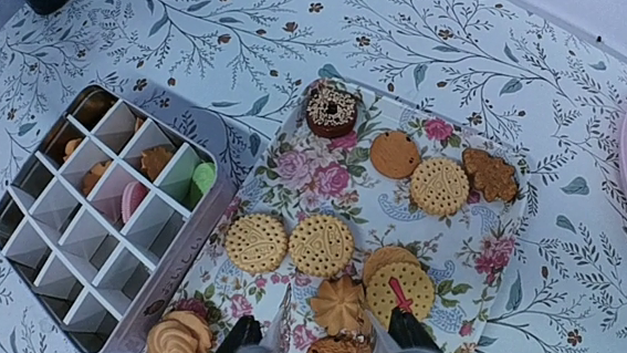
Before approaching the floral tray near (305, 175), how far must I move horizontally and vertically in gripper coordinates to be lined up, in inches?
0.5 to the left and 2.9 down

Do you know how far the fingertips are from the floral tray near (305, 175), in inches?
8.6

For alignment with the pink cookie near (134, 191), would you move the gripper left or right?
left

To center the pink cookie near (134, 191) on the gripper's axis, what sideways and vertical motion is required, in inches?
5.7 to the left and 2.5 down

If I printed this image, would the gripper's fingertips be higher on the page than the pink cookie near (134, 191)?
no

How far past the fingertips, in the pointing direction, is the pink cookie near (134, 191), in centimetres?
16.1

